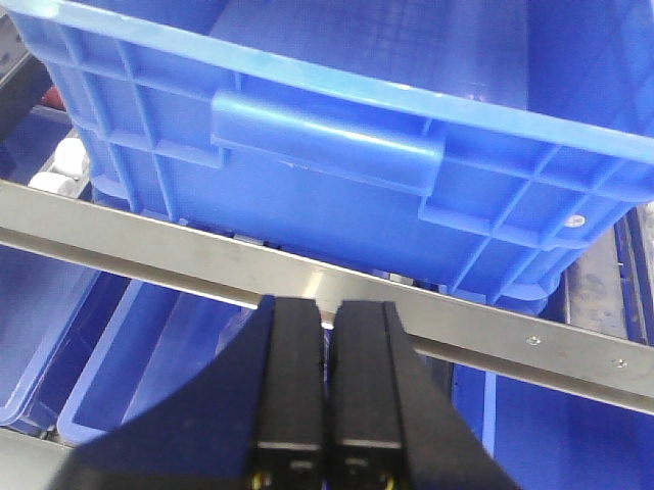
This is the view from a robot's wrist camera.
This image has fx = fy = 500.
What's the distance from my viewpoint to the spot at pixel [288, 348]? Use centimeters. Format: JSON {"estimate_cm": 10.0}
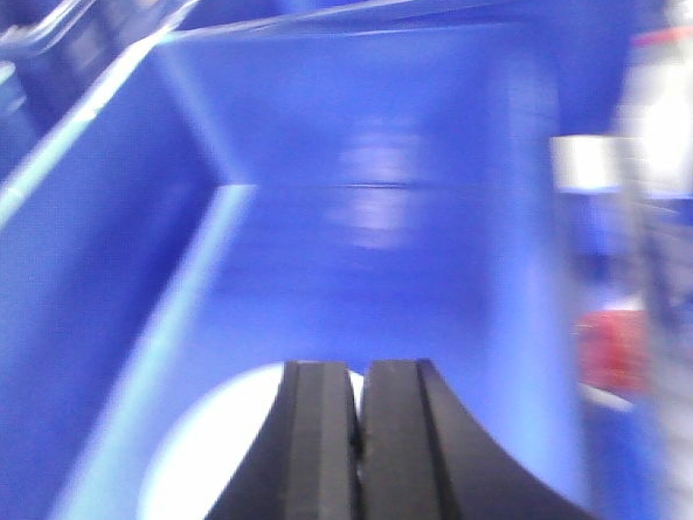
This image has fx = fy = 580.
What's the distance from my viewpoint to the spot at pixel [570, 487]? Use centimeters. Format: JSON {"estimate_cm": 22.5}
